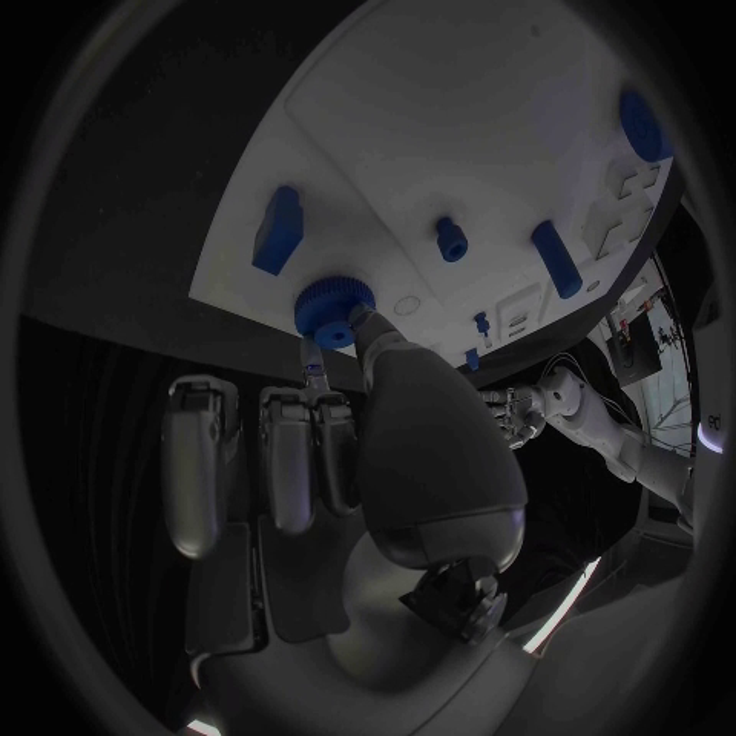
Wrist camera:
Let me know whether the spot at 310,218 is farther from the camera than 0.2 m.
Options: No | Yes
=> No
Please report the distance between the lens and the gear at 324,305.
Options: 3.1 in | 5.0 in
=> 5.0 in
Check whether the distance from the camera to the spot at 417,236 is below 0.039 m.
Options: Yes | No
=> No
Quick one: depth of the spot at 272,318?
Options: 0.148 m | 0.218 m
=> 0.148 m
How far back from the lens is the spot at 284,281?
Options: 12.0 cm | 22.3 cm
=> 12.0 cm
